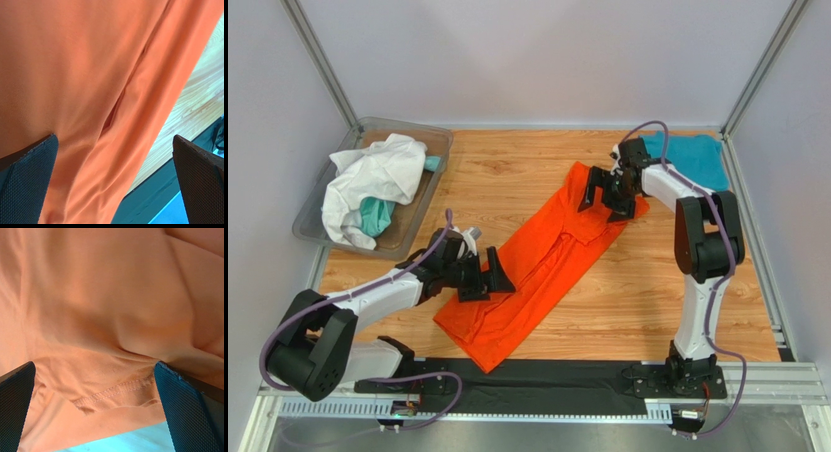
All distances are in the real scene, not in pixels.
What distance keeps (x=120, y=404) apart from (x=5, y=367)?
0.15 metres

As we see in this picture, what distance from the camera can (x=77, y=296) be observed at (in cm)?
14.1

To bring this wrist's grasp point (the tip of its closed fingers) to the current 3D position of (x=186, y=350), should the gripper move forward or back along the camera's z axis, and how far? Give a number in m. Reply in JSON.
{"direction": "back", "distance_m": 0.019}

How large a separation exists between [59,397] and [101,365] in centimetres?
9.1

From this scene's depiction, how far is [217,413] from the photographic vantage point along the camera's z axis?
0.246 ft

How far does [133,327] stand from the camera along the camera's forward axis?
137mm

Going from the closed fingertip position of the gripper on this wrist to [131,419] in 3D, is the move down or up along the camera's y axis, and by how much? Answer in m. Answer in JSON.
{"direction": "down", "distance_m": 0.063}

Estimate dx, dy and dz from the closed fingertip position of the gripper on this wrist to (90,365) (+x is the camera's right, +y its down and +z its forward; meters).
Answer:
(-0.006, 0.005, 0.016)

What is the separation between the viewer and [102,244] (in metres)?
0.12

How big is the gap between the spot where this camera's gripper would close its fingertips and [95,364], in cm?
1.4

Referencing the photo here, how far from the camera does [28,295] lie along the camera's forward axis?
0.506ft

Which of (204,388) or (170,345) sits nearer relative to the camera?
(204,388)

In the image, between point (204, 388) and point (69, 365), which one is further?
point (69, 365)

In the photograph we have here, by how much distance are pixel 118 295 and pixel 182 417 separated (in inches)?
3.14

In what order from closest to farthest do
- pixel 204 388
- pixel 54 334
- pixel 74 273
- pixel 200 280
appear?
pixel 204 388 → pixel 200 280 → pixel 74 273 → pixel 54 334

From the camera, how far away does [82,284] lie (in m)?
0.14

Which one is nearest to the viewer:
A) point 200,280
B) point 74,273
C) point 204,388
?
point 204,388

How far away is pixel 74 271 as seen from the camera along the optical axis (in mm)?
135

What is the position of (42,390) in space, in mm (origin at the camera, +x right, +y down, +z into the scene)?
(-80, 57, 223)

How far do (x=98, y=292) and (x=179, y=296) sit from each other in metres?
0.05

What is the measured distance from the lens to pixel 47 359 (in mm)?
181

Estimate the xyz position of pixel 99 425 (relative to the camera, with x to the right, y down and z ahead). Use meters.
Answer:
(-0.014, 0.098, 0.228)

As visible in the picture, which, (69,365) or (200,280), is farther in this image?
(69,365)

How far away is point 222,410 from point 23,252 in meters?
0.16

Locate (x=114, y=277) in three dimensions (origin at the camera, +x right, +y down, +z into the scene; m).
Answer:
(0.001, -0.039, 0.127)

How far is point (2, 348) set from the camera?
221 mm

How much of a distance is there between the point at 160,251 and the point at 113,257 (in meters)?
0.03
